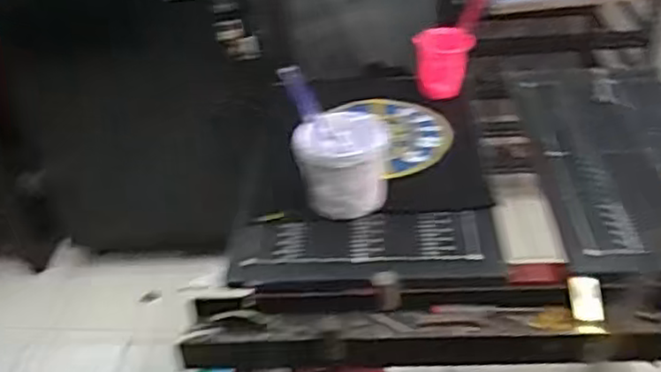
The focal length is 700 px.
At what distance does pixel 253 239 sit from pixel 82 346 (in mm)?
1461

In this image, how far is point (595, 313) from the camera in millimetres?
853

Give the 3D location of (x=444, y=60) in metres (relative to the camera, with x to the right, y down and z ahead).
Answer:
(0.224, -0.245, 1.351)

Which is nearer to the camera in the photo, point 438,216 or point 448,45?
point 438,216

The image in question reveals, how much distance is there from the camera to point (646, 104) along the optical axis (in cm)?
137.0

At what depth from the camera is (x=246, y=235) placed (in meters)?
1.053

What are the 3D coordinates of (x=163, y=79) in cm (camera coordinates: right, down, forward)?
(-61.0, -39.0, 254.4)

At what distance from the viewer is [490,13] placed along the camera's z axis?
2.178m

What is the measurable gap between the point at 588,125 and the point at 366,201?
22.02 inches

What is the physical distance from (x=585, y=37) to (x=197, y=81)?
4.974 feet

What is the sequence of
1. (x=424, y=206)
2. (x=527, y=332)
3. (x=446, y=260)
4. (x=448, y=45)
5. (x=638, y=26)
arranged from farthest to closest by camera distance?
(x=638, y=26) > (x=448, y=45) > (x=424, y=206) > (x=446, y=260) > (x=527, y=332)

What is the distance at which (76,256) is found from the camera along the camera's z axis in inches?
102.02

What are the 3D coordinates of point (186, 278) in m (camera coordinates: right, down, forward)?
(-0.515, 0.331, 2.511)

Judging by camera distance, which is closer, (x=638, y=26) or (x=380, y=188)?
(x=380, y=188)

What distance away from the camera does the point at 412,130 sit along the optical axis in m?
1.298

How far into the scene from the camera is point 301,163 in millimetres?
1069

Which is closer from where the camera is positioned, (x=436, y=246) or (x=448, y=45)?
(x=436, y=246)

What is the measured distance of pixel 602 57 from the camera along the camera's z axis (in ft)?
8.745

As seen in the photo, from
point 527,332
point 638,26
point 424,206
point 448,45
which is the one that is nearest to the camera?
point 527,332

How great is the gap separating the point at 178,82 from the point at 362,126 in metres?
1.620

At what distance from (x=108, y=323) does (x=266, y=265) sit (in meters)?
1.515

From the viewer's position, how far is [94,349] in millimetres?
2262

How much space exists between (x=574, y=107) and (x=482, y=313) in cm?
63.3
